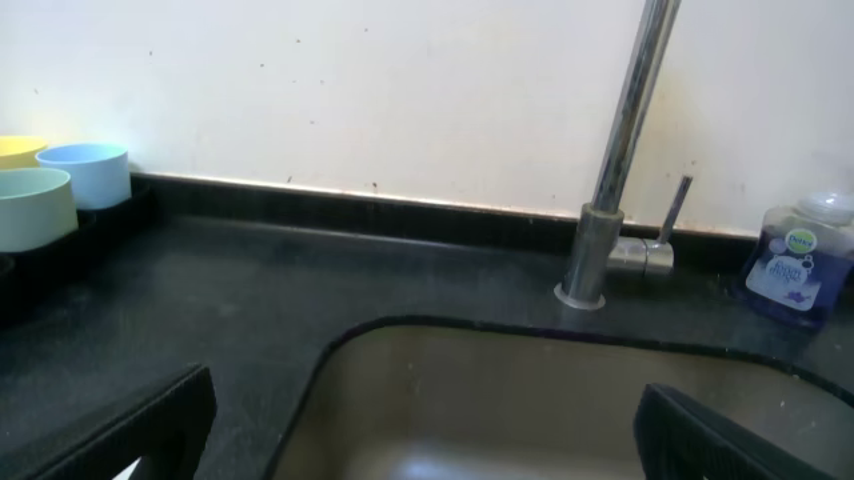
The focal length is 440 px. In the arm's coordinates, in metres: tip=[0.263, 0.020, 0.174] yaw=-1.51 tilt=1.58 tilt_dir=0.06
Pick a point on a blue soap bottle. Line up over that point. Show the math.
Blue soap bottle: at (797, 260)
Going straight down, the gripper lands: below the image
Offset right in the image ≈ 0.328 m
Offset up in the image ≈ 0.263 m
Image right, in the arm's axes = (cos(yaw), sin(yaw)) = (cos(-1.51), sin(-1.51)) = (0.061, -0.998)
Image up, in the arm's axes = (-sin(yaw), cos(yaw)) = (0.998, 0.061)
Move = offset right × image right + offset up × image up = 0.328 × (0.061, -0.998) + 0.263 × (0.998, 0.061) = (0.282, -0.311) m
Goal = tip + move = (0.263, 0.020) + (0.282, -0.311) = (0.545, -0.291) m
Length of the move = √(0.282² + (-0.311)²) = 0.420 m
Lined up to begin with (within 0.02 m)? 0.420 ≥ 0.02, so no
